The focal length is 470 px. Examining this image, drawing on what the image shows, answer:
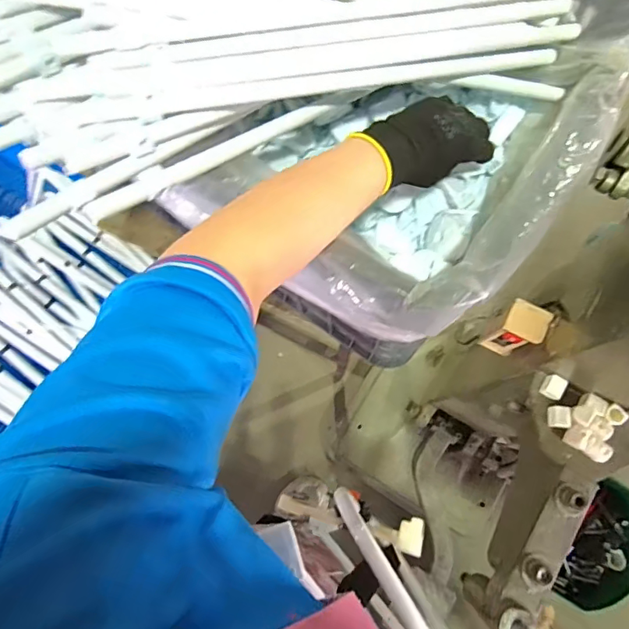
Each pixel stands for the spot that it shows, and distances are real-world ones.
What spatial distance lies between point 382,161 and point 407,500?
1.087m

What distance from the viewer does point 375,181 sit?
1.305 ft

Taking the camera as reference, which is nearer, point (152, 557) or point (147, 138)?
point (152, 557)

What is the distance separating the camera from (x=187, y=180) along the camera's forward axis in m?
0.429

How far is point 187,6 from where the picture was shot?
18.55 inches

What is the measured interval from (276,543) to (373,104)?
512 millimetres

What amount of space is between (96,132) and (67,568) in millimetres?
357

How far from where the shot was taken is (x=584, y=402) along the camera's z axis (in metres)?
0.532

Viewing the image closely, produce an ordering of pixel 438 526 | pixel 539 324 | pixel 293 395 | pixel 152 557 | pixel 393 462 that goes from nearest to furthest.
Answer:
pixel 152 557
pixel 539 324
pixel 438 526
pixel 393 462
pixel 293 395

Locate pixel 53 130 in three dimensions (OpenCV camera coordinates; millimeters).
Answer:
(-221, -156, 398)

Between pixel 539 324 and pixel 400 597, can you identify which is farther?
pixel 539 324

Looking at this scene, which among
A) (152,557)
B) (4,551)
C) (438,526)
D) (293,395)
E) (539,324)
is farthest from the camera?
(293,395)

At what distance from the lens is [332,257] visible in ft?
1.368

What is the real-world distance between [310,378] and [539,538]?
1082 mm

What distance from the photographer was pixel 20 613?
5.67 inches

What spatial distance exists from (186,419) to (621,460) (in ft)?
1.733

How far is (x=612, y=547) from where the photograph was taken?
0.550 m

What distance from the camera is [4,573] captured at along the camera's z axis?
5.93 inches

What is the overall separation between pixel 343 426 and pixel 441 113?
108.7 cm

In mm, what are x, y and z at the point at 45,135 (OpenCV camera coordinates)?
(-227, -150, 395)

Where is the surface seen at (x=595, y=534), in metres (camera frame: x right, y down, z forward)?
(0.335, 0.262, 0.558)

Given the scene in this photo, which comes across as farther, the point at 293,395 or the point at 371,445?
the point at 293,395

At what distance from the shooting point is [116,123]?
404mm
